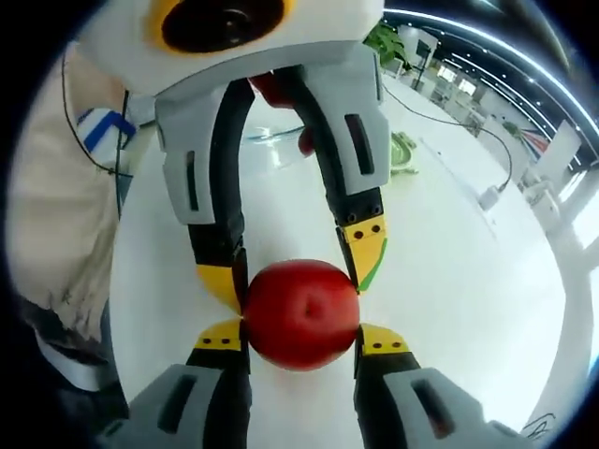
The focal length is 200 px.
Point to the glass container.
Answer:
(273, 137)

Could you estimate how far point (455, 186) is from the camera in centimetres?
29.5

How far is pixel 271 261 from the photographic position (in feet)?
0.547

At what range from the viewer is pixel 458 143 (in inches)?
18.05

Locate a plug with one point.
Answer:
(489, 195)

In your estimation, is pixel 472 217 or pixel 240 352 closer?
pixel 240 352

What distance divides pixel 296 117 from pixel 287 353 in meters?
0.360

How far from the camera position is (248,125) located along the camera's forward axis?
28.4 centimetres

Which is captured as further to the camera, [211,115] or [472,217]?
[472,217]

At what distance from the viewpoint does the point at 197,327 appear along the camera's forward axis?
12.3cm

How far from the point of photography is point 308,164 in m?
0.246

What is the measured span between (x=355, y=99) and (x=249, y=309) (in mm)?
113

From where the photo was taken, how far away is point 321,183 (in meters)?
0.229

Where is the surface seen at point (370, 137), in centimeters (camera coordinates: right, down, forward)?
(2.5, -4.0, 7.5)

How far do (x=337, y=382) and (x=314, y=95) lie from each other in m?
0.177

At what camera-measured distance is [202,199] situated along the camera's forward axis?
79 mm

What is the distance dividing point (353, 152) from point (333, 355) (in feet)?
0.329

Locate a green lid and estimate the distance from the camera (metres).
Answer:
[404,150], 0.312 metres

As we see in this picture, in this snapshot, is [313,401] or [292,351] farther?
[313,401]

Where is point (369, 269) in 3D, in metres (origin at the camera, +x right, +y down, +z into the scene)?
(0.032, 0.022, 0.106)
